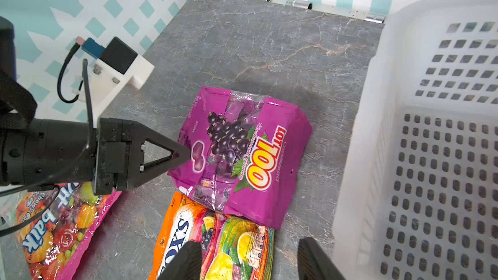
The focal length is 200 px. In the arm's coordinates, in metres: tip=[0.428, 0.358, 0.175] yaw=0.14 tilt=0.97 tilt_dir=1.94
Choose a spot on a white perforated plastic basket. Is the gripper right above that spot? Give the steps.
White perforated plastic basket: at (435, 227)
Going straight down, the gripper lands at: (293, 253)
Error right in the picture ≈ 0.144 m
Error up in the picture ≈ 0.023 m
Picture right, in the arm's axes = (cos(yaw), sin(yaw)) = (cos(0.14), sin(0.14)) = (0.990, 0.140)
Picture up, in the arm's axes = (-sin(yaw), cos(yaw)) = (-0.140, 0.990)
Move = error right × picture right + error up × picture up = 0.144 × (0.990, 0.140) + 0.023 × (-0.140, 0.990) = (0.139, 0.043) m
New position = tip + move = (0.428, 0.358) + (0.139, 0.043) = (0.567, 0.401) m
Length of the move = √(0.139² + 0.043²) = 0.145 m
Lined up (within 0.02 m)? 0.145 ≥ 0.02, so no
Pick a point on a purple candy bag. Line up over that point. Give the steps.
Purple candy bag: at (244, 134)
Going straight down, the gripper lands at: (293, 253)
Error right in the picture ≈ -0.040 m
Error up in the picture ≈ 0.121 m
Picture right, in the arm's axes = (cos(yaw), sin(yaw)) = (cos(0.14), sin(0.14)) = (0.990, 0.140)
Picture up, in the arm's axes = (-sin(yaw), cos(yaw)) = (-0.140, 0.990)
Move = error right × picture right + error up × picture up = -0.040 × (0.990, 0.140) + 0.121 × (-0.140, 0.990) = (-0.057, 0.114) m
New position = tip + move = (0.428, 0.358) + (-0.057, 0.114) = (0.371, 0.472) m
Length of the move = √((-0.057)² + 0.114²) = 0.127 m
Lined up already (within 0.02 m)? 0.127 ≥ 0.02, so no
